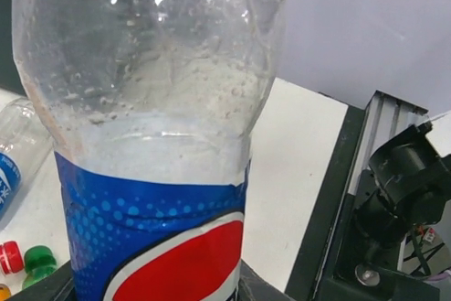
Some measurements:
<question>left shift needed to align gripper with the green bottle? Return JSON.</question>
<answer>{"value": true}</answer>
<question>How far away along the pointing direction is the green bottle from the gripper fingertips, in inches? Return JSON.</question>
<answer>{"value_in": 5.3}</answer>
